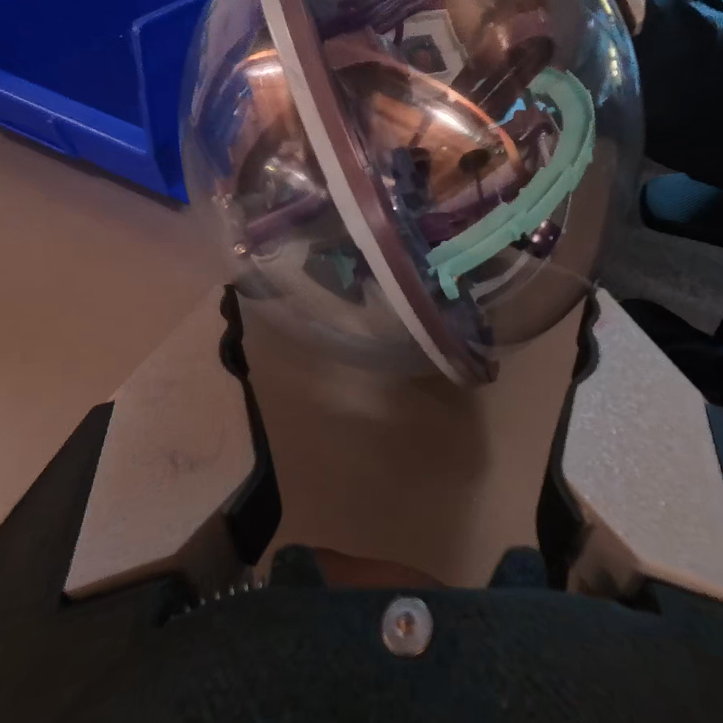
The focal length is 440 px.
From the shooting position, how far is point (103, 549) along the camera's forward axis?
0.07 meters

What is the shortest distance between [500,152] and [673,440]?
0.07m

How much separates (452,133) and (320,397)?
5.32 inches

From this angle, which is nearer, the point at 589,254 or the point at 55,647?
the point at 55,647

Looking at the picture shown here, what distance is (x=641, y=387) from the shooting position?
83 mm

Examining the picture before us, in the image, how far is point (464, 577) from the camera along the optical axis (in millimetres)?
168

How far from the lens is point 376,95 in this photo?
0.298ft

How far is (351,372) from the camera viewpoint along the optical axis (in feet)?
0.69

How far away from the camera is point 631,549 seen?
0.196 feet

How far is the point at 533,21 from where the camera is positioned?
3.66 inches

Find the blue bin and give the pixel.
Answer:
(59, 35)

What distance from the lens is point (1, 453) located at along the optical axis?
0.20 m

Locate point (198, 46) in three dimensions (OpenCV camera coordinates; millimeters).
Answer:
(-42, -84, 113)

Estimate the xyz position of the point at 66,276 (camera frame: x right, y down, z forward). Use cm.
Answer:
(-14.7, -4.6, 23.9)

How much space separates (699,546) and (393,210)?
7.4 centimetres

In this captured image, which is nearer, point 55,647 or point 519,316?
point 55,647

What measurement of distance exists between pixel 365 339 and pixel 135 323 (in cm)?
15.6
